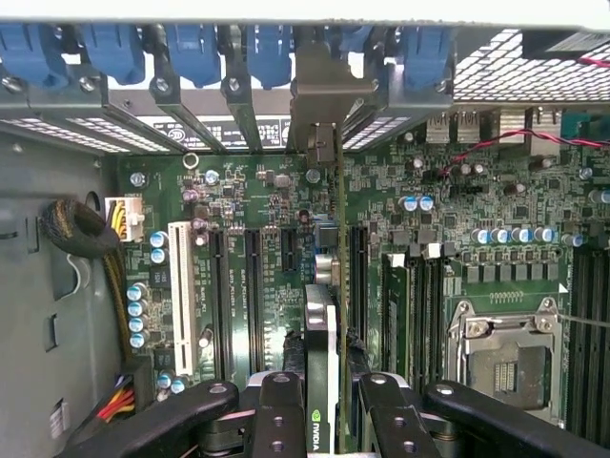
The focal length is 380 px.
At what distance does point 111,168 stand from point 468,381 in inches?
9.87

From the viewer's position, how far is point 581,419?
0.800 ft

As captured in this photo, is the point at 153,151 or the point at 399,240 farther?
the point at 399,240

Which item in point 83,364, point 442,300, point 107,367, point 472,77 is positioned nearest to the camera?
point 472,77

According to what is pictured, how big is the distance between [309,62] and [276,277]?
139 millimetres

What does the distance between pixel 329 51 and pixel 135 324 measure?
17.9cm

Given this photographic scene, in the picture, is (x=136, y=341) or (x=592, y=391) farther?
(x=592, y=391)

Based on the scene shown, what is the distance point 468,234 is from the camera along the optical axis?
0.752 feet

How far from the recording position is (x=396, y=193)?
0.224m

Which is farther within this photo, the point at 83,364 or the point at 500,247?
the point at 500,247

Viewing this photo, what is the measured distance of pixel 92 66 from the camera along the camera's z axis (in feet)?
0.339

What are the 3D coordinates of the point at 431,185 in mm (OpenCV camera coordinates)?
(76, -29, 225)

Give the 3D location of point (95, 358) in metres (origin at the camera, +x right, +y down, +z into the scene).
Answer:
(-0.108, 0.065, 0.194)

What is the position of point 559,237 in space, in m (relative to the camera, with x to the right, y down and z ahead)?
(0.161, 0.002, 0.234)

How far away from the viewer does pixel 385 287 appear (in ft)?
0.732

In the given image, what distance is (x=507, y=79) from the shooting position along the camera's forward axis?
0.505ft

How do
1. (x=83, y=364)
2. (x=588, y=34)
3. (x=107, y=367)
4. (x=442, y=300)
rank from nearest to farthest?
(x=588, y=34)
(x=83, y=364)
(x=107, y=367)
(x=442, y=300)

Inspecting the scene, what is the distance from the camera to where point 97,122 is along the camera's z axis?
12.7 cm

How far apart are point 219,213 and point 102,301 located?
3.12 inches

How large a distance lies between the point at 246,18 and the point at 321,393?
0.392 ft

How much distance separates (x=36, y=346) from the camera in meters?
0.149

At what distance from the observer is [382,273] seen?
8.90 inches

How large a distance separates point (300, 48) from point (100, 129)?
3.17 inches
